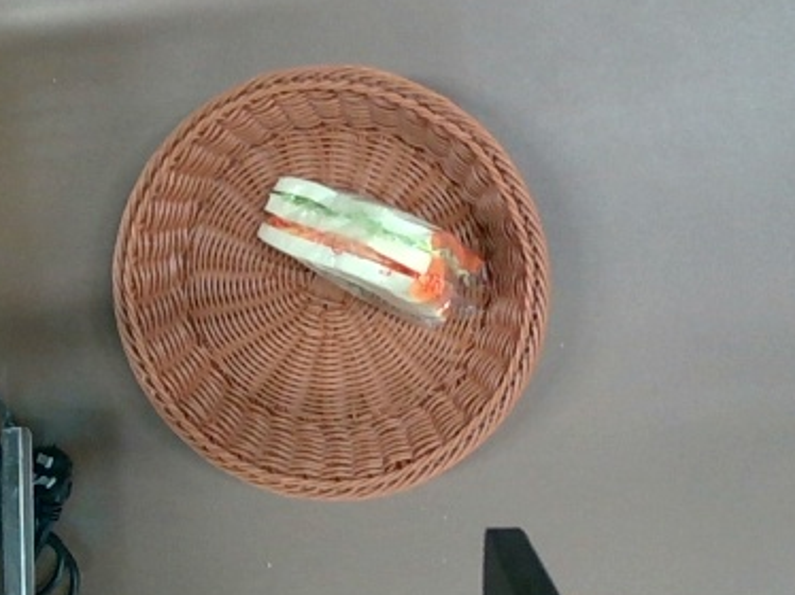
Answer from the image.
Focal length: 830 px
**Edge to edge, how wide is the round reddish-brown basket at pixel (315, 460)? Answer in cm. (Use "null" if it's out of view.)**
around 29.1 cm

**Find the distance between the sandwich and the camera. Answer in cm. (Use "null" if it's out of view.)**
around 48.8 cm

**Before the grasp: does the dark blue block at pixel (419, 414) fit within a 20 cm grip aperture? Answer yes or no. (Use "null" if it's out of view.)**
null

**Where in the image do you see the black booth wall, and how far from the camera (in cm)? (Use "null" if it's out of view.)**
null

